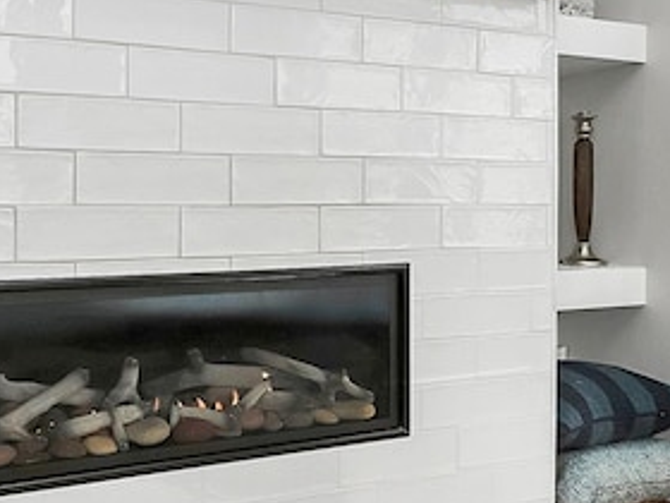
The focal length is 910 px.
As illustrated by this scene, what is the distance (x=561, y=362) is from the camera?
281 centimetres

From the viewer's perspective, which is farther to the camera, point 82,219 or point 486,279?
point 486,279

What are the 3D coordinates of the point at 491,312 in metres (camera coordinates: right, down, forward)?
(0.35, 0.14, 2.11)

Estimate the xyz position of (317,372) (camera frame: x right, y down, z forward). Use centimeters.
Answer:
(-4, 25, 191)

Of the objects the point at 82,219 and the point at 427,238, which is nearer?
the point at 82,219

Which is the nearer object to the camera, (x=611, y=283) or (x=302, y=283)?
(x=302, y=283)

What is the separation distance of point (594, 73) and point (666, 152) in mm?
395

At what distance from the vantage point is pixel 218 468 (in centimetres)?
176

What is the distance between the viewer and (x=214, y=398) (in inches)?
70.3

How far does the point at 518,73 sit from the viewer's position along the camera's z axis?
212 cm

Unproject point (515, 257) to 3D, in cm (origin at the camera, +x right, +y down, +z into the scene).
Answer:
(41, 1, 214)

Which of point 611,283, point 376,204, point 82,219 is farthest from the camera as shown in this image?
point 611,283

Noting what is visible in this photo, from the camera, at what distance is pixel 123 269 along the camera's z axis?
5.33 feet

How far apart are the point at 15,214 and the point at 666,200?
6.75 feet

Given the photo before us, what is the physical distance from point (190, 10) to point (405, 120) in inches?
21.1

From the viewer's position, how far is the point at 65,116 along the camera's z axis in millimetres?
1545

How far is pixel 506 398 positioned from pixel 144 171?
101cm

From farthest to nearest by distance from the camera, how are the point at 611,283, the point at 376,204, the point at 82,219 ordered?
1. the point at 611,283
2. the point at 376,204
3. the point at 82,219

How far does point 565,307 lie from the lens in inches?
108

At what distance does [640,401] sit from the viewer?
260 centimetres

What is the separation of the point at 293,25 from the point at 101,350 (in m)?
0.74

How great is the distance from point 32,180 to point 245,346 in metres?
0.54

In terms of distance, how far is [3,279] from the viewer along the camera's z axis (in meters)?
1.51
